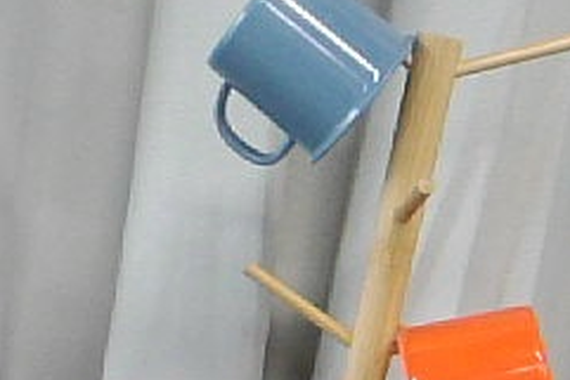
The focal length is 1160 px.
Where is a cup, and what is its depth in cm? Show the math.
Position in the image: (308, 53)
Opposite edges: (233, 26), (356, 118)
Apparent size = sqrt((356 - 233)^2 + (118 - 26)^2) = 154 px
Real size: about 6.6 cm
Distance from the camera = focal length * real size / apparent size = 1160 * 6.6 / 154 = 49.7 cm
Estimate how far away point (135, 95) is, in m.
0.715
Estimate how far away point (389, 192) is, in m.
0.527
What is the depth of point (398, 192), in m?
0.518
